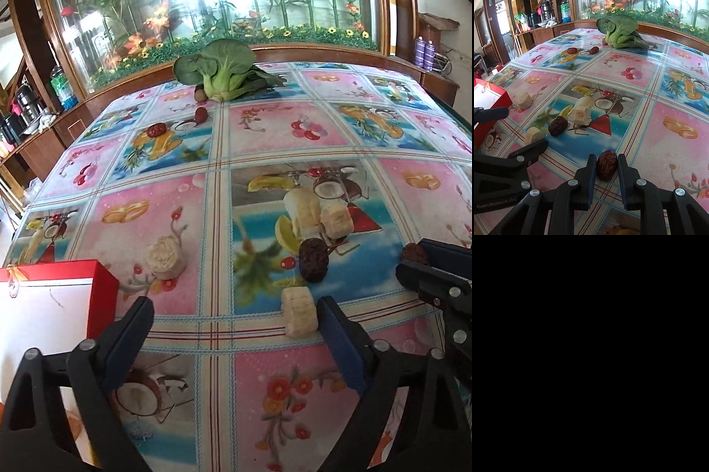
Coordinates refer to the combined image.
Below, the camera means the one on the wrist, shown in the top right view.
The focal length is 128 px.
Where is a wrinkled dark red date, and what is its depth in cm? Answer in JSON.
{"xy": [607, 164], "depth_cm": 11.4}
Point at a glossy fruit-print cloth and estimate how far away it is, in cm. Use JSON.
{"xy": [681, 119], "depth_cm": 15.5}
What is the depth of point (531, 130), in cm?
12.4
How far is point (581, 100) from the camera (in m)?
0.181
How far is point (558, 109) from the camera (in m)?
0.172
